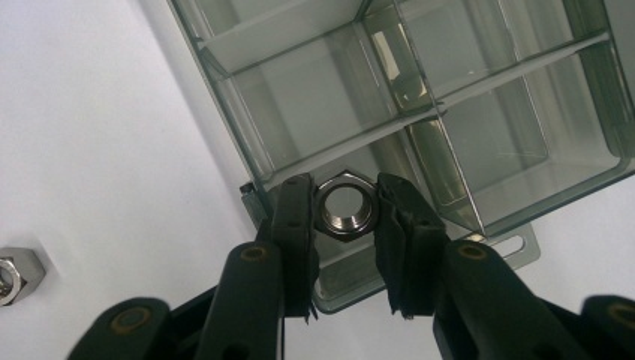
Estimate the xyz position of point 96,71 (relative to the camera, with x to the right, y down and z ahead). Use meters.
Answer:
(-0.093, -0.046, 0.136)

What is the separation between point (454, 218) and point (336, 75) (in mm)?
79

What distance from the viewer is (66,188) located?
5.53 inches

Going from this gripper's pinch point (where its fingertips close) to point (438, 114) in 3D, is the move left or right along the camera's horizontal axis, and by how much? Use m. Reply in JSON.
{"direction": "right", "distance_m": 0.031}

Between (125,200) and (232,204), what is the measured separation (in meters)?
0.047

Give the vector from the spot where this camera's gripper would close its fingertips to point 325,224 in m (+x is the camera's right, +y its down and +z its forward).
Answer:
(-0.006, 0.007, -0.013)

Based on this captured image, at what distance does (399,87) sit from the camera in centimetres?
14.3

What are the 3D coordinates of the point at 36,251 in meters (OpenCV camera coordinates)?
(-0.124, 0.032, 0.143)

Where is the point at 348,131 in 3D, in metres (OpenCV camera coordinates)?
(0.014, -0.022, 0.146)

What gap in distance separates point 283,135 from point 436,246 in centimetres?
8.9

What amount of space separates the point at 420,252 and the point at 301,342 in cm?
10.9

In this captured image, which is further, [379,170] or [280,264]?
[379,170]

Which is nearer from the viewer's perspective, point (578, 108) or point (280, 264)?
point (280, 264)

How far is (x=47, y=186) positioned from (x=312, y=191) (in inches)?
4.89

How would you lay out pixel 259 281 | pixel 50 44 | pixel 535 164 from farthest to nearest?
pixel 535 164 → pixel 50 44 → pixel 259 281

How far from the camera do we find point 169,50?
0.451 ft

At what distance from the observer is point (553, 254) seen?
6.39 inches

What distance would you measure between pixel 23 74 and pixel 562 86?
237 mm

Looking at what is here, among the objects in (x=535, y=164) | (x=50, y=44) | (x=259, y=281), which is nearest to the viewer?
(x=259, y=281)

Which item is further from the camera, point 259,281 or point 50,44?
point 50,44

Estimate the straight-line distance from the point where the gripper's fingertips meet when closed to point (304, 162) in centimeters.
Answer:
3.5

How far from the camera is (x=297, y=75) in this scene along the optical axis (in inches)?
5.58

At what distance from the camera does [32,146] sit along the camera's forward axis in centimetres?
13.7

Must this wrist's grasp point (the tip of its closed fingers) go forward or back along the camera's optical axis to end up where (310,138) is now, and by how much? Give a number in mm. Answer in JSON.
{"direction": "forward", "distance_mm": 33}

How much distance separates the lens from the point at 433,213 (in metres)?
0.079

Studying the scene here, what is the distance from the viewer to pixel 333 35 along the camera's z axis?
14.0cm

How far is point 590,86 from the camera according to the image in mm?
126
